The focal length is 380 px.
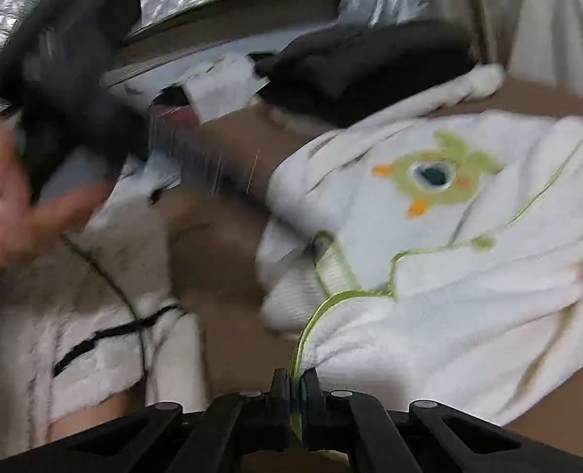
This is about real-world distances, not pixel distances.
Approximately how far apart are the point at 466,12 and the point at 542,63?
525 millimetres

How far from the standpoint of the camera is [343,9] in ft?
4.11

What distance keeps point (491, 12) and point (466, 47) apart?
92.5 cm

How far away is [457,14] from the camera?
1.21 meters

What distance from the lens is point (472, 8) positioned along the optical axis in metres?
1.20

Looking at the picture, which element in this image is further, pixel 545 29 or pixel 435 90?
pixel 545 29

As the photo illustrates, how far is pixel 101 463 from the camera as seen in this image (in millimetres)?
55

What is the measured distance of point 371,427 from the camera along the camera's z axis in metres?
0.07

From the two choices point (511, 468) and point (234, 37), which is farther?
point (234, 37)

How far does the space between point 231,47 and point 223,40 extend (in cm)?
3.9

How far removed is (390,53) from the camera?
52.6 cm

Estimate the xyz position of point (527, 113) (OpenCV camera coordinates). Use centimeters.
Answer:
(38.5, -21.7, 52.2)

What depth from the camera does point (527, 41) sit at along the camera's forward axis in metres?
0.86

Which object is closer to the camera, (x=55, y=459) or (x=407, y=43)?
(x=55, y=459)

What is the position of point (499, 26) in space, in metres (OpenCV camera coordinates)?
(0.805, -0.866, 1.186)

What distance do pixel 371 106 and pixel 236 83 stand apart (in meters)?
0.52

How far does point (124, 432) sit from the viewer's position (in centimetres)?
7.3
